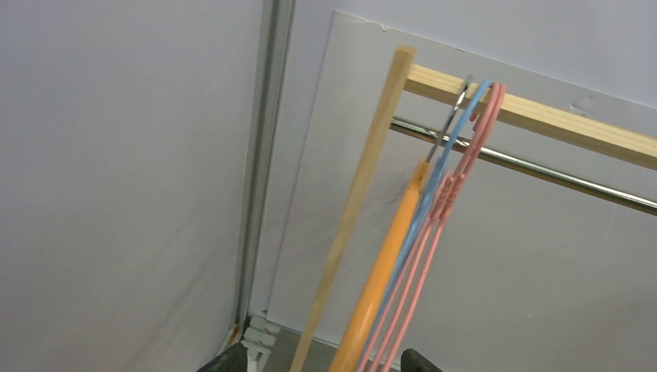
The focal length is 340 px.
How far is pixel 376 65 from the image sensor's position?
0.420 metres

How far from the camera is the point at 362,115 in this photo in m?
0.453
